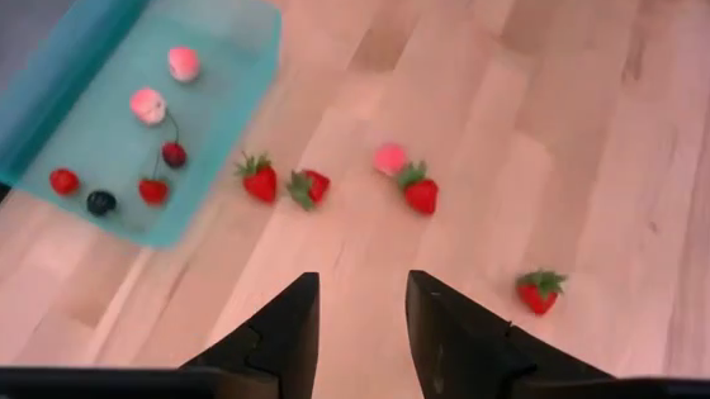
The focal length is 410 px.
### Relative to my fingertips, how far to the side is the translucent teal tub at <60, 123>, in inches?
10.6 in to the left

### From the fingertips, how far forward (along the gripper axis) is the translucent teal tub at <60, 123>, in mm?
321 mm

